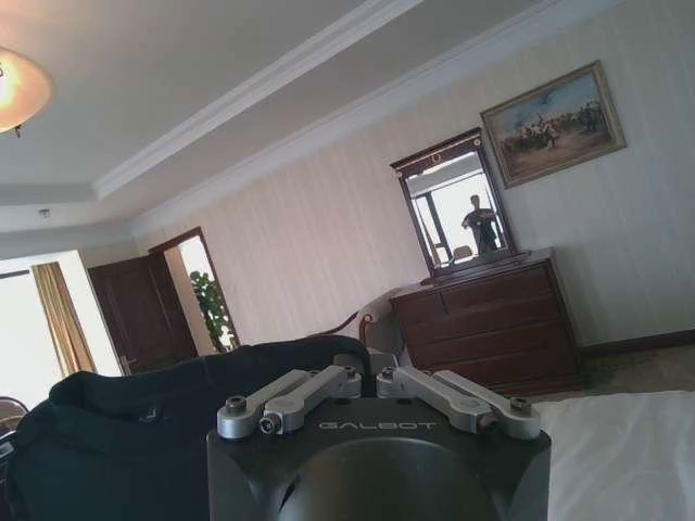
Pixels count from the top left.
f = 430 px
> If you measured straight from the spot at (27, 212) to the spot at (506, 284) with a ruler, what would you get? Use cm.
383.2
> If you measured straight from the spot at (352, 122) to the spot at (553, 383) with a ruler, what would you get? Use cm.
248.2
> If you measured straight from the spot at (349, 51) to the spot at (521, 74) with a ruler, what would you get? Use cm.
125.8
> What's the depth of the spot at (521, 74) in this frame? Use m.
2.919
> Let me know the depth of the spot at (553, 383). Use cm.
275.1
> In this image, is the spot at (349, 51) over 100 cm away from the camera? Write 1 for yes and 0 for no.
1
